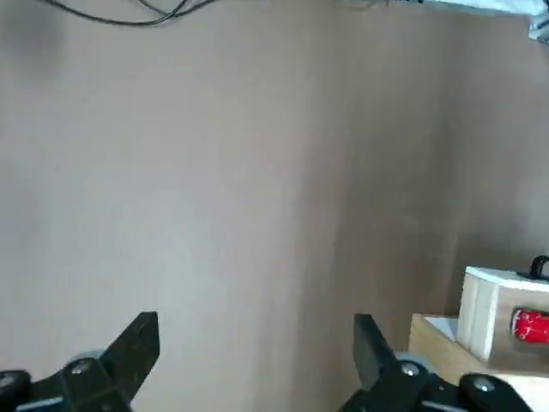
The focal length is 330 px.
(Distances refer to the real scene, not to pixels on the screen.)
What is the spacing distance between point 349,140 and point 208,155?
252 mm

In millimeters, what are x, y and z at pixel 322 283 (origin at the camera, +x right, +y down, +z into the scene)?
(86, 134, 613)

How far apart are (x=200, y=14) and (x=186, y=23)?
0.094 ft

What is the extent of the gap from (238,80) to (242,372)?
1.745 feet

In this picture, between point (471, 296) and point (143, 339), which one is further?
point (471, 296)

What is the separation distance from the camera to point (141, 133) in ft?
1.903

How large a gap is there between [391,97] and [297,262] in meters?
0.342

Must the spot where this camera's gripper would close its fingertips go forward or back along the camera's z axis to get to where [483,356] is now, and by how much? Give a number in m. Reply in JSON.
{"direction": "forward", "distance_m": 0.300}

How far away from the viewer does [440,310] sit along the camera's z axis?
2.054 feet

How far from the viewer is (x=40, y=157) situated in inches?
22.66

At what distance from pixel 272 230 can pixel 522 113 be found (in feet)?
1.668

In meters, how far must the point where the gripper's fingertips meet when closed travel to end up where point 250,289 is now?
0.462

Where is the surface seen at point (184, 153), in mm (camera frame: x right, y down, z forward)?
(-160, -101, 586)

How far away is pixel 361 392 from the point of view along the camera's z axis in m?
0.080

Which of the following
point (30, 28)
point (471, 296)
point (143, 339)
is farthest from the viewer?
point (30, 28)

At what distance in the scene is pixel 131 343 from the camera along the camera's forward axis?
11.6cm

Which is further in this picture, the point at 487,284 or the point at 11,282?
the point at 11,282

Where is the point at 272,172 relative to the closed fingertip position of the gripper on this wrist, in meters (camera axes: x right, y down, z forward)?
(0.002, -0.120, 0.439)

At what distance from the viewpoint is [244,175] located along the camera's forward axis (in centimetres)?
59.3

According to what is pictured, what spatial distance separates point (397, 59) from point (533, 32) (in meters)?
0.251

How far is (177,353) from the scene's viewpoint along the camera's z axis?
609 mm

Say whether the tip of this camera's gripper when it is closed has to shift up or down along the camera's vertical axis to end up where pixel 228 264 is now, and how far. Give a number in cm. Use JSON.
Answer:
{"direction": "down", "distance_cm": 4.7}

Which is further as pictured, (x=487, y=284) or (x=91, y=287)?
(x=91, y=287)

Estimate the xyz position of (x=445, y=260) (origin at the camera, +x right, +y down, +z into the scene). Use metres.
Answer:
(0.318, 0.093, 0.620)

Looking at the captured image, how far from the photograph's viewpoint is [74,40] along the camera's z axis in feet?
1.854

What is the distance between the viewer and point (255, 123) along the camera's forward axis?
23.13 inches

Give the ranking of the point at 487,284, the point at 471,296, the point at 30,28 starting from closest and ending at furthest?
the point at 487,284 < the point at 471,296 < the point at 30,28
